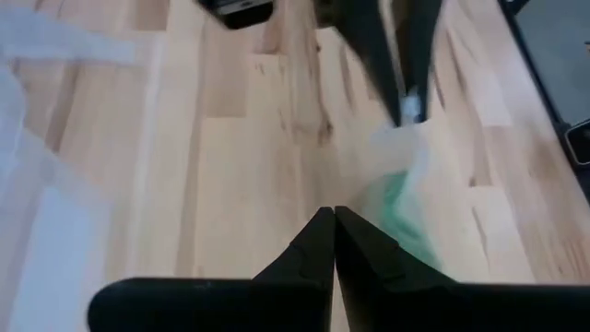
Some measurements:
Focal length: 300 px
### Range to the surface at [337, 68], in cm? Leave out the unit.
33.8

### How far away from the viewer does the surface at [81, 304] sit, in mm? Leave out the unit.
214

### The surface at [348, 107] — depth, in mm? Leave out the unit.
320

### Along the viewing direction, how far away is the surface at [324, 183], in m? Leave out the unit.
0.281

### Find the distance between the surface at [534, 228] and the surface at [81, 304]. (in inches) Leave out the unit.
15.9

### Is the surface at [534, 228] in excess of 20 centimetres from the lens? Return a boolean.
true

